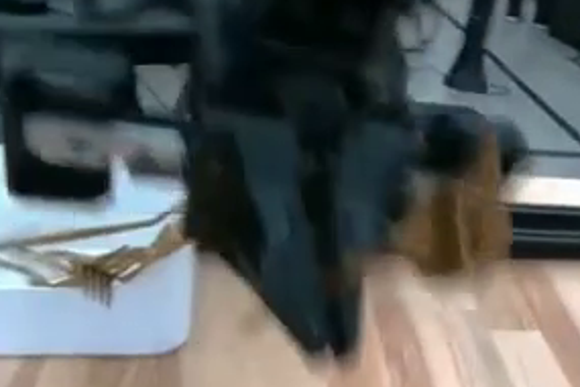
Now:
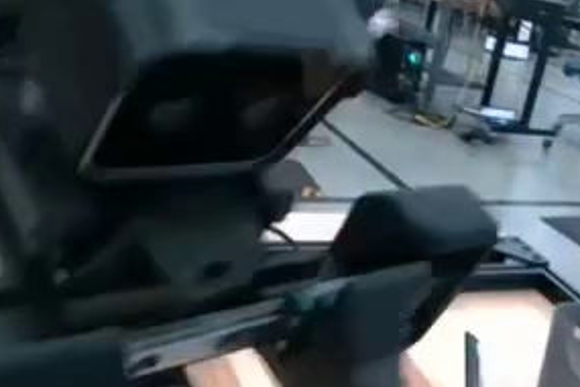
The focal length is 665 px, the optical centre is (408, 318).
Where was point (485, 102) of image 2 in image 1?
out of view
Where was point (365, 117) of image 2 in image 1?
[545, 64]
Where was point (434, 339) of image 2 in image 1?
out of view
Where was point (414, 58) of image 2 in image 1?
out of view
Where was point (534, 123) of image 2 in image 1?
out of view
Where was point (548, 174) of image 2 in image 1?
out of view
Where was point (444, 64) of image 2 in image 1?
out of view
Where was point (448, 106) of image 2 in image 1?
out of view
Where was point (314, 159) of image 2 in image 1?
[491, 108]
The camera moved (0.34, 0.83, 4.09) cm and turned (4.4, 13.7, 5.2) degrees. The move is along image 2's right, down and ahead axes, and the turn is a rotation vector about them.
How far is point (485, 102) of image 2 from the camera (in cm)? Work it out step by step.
Match in image 1: out of view, so can't triangulate
Depth by eye ≈ 487.0 cm
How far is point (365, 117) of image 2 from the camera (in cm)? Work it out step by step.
Match in image 1: (545, 64)
Lens distortion: small
Without the rotation = (545, 64) rotated by (-4.4, -13.7, -5.2) degrees = (363, 121)
Disparity in y = 121 - 117 = 4 px, too small to triangulate
Depth by eye ≈ 455.8 cm
